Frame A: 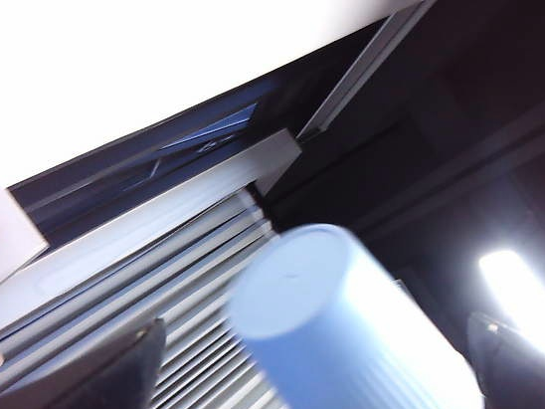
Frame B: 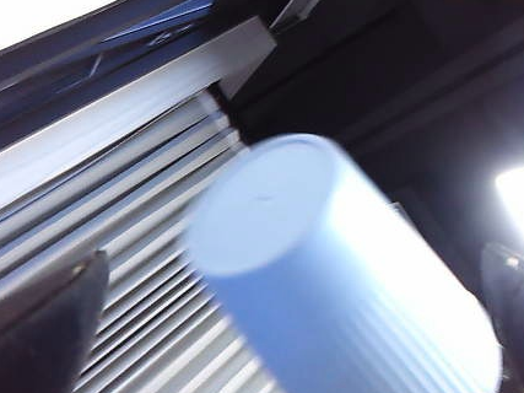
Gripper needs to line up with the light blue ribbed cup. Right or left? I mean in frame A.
right

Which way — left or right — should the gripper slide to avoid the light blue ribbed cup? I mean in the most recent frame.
left

